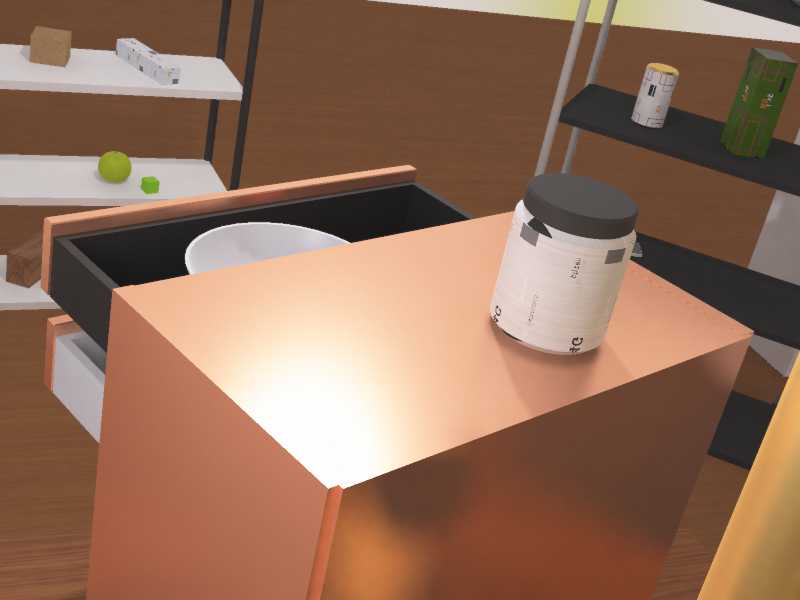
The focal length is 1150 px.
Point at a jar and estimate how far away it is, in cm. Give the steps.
Location: (564, 263)
Edges: (539, 350), (588, 178)
Span in the image = √((588 - 539)² + (350 - 178)²) = 179 px
Physical span ≈ 12.5 cm
Distance = focal length × physical span / span in the image = 1150 × 12.5 / 179 = 80.3 cm
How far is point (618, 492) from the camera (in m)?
0.858
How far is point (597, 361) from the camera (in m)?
0.801
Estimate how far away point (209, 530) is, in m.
0.723
